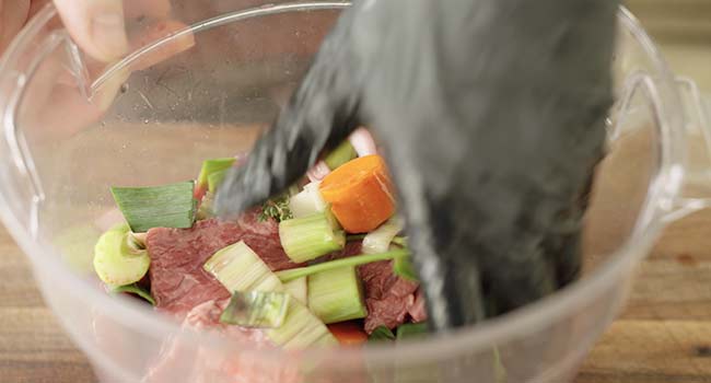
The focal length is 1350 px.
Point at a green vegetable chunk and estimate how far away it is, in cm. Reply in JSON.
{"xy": [263, 279], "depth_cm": 59.9}
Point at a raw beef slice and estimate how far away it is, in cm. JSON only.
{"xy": [194, 253], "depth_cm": 62.4}
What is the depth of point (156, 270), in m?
0.615
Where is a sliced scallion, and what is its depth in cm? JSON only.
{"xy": [156, 206], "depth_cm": 63.1}
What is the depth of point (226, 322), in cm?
56.6
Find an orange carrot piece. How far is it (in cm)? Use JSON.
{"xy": [360, 194], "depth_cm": 61.5}
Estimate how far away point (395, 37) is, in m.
0.454
